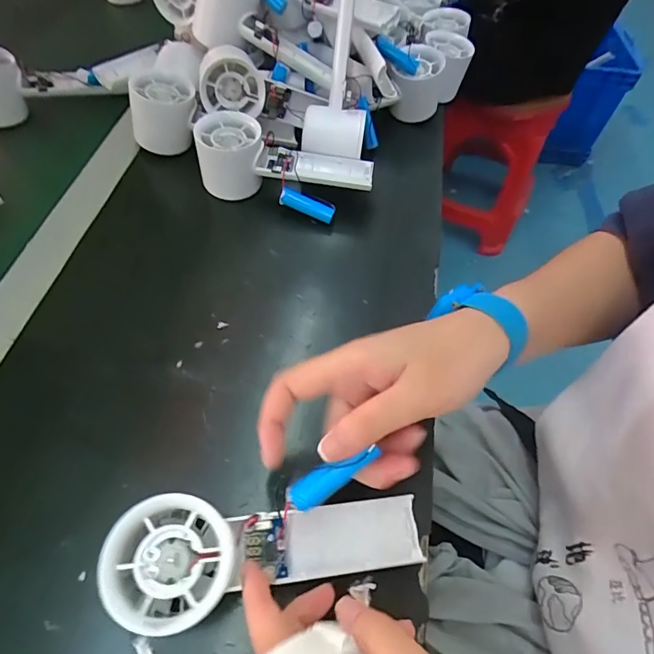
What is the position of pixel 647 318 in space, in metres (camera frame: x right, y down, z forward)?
(0.185, -0.005, 0.263)

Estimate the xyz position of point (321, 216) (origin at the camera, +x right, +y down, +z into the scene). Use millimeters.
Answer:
(-5, -100, 408)

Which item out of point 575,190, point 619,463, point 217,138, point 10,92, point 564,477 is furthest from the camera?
point 575,190

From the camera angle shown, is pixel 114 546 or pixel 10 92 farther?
pixel 10 92

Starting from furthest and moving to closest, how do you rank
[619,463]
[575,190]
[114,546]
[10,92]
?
[575,190] > [10,92] > [619,463] > [114,546]

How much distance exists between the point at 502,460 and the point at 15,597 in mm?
377

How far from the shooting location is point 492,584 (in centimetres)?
35.5

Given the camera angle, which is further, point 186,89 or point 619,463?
point 186,89

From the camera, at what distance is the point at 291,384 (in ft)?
0.771

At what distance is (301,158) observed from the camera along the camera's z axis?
0.421 meters

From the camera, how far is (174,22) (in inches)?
19.01

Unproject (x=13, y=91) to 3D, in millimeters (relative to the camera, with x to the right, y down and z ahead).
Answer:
(-313, -235, 451)

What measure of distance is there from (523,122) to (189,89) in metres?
0.985

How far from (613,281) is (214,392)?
0.981ft

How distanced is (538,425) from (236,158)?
12.99 inches

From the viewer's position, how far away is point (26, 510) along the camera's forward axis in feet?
0.909

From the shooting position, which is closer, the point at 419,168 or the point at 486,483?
the point at 486,483

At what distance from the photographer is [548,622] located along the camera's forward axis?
0.290 m

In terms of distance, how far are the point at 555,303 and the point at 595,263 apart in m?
0.039

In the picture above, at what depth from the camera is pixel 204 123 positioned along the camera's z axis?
39.8cm

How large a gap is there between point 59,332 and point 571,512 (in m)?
0.382

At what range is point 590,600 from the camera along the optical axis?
27.5cm

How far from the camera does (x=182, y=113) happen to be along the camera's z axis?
0.417m
